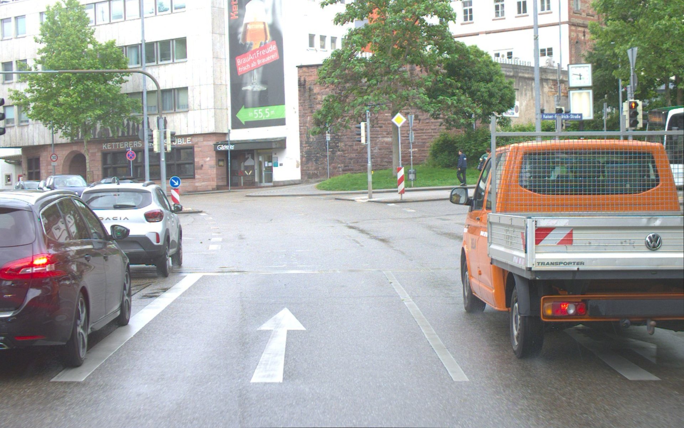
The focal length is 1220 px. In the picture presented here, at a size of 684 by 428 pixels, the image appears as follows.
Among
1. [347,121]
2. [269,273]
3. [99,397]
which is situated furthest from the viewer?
[347,121]

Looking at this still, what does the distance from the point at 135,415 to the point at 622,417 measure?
3.34 metres

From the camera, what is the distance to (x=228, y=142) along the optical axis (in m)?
79.9

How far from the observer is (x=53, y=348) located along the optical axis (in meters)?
9.17

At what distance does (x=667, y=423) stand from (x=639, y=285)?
1166mm

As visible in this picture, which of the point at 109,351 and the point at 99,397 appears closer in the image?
the point at 99,397

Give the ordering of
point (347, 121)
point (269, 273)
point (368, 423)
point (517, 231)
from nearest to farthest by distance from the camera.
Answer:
point (368, 423) < point (517, 231) < point (269, 273) < point (347, 121)

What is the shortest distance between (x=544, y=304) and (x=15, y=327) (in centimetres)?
393

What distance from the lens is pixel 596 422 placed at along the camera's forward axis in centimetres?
818

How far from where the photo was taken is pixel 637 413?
28.2 ft

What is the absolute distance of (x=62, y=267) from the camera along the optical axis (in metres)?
9.24

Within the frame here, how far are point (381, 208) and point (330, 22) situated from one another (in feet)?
127

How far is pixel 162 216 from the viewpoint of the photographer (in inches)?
730

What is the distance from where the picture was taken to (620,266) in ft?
29.6

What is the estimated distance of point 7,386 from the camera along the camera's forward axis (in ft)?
30.5

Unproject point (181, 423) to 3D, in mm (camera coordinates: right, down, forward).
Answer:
(-1036, 1390, 8001)

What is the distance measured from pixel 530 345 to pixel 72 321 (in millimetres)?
3736

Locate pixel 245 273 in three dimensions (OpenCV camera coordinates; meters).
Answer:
(-1.51, 1.01, 19.53)

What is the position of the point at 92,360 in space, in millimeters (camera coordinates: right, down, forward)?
(-2159, 1303, 10655)

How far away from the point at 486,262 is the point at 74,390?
5070mm

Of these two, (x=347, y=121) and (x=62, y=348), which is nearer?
(x=62, y=348)

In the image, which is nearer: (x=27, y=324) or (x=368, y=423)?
(x=368, y=423)

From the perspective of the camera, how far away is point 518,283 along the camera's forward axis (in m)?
11.3
